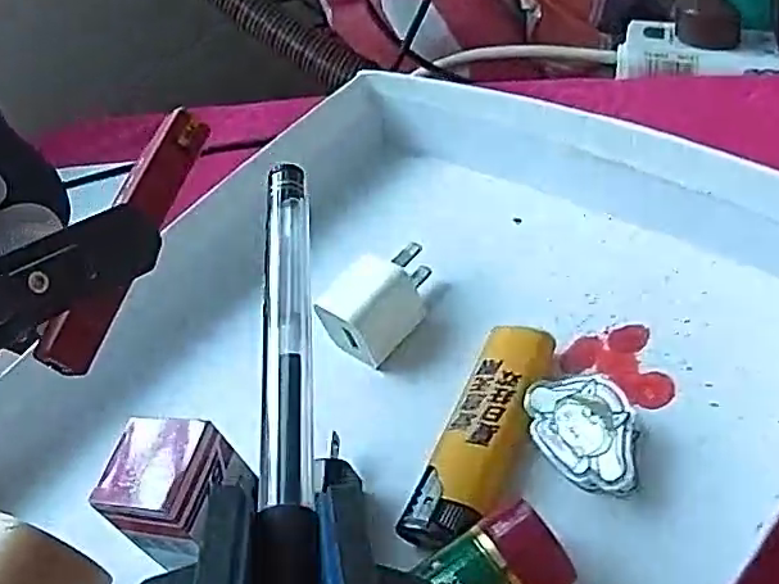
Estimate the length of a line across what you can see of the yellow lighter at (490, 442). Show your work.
True size ≈ 2.4 cm
Opposite edges: (447, 422), (518, 456)
Size in pixels = √((518 − 447)² + (456 − 422)²) = 79 px
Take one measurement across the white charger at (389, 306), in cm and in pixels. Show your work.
True size ≈ 3.1 cm
Opposite edges: (351, 267), (413, 330)
Size in pixels = √((413 − 351)² + (330 − 267)²) = 88 px
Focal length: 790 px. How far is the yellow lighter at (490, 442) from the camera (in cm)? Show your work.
Distance = focal length × true size ÷ size in pixels = 790 × 2.4 ÷ 79 = 24.0 cm
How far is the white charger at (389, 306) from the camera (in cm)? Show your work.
Distance = focal length × true size ÷ size in pixels = 790 × 3.1 ÷ 88 = 27.8 cm
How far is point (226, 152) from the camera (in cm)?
44.1
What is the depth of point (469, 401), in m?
0.237
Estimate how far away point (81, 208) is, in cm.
46.6
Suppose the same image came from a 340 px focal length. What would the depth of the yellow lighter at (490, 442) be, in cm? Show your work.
Distance = focal length × true size ÷ size in pixels = 340 × 2.4 ÷ 79 = 10.3 cm
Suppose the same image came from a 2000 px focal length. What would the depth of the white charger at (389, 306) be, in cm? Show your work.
Distance = focal length × true size ÷ size in pixels = 2000 × 3.1 ÷ 88 = 70.5 cm
